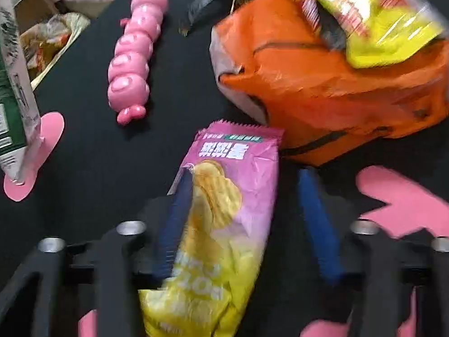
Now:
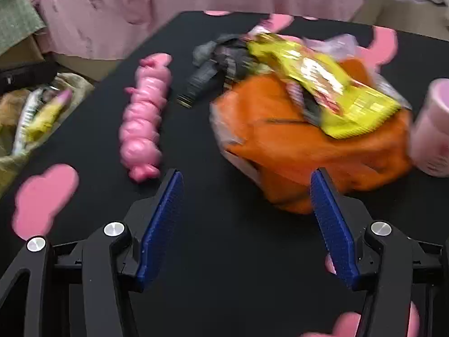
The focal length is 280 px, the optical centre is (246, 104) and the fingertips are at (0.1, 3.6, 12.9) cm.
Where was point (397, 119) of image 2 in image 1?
[440, 51]
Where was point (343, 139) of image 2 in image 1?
[372, 69]
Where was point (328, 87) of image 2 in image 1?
[353, 7]
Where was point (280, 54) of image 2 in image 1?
out of view
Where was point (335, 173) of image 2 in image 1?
[360, 114]
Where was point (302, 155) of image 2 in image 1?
[318, 90]
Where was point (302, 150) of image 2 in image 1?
[318, 84]
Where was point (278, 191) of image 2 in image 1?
[286, 135]
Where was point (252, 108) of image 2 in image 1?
[257, 31]
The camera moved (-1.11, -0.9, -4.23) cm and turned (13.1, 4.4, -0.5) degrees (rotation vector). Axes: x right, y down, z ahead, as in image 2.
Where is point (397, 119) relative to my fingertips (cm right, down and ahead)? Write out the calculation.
Match in image 1: (440, 51)
Lens distortion: too large to triangulate
Depth ≈ 17.7 cm
Right of the camera ≈ 10.7 cm
Down from the camera ≈ 1.0 cm
Offset = (right, down, depth) - fingertips = (10.7, 1.0, 17.7) - (0.1, 3.6, 12.9) = (10.6, -2.6, 4.8) cm
Is that point where the fingertips would close? no
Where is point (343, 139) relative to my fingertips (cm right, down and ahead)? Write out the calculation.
Match in image 1: (372, 69)
Lens distortion: too large to triangulate
Depth ≈ 17.1 cm
Right of the camera ≈ 6.3 cm
Down from the camera ≈ 2.2 cm
Offset = (right, down, depth) - fingertips = (6.3, 2.2, 17.1) - (0.1, 3.6, 12.9) = (6.2, -1.4, 4.2) cm
Is that point where the fingertips would close? no
